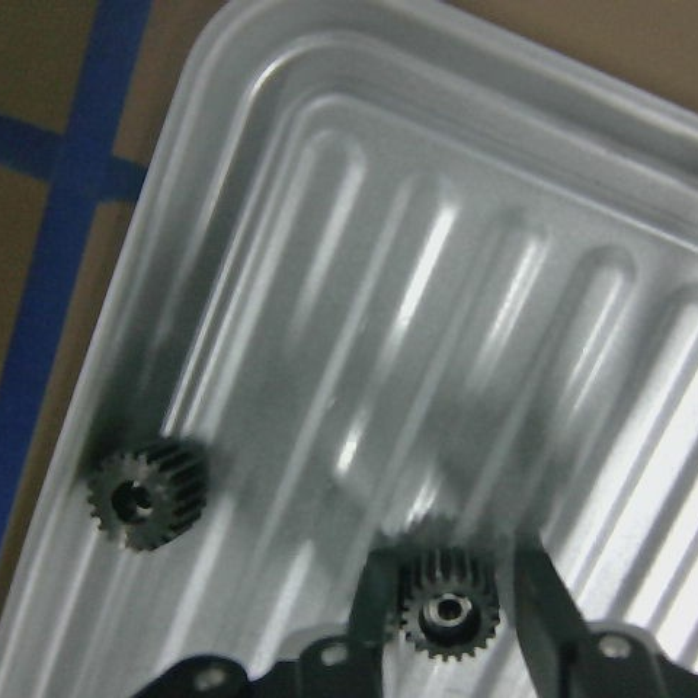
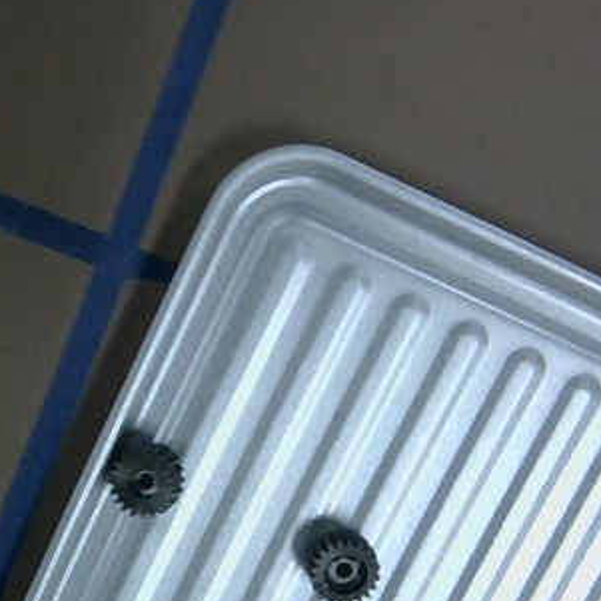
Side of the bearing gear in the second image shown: left.
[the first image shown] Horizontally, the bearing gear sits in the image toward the left.
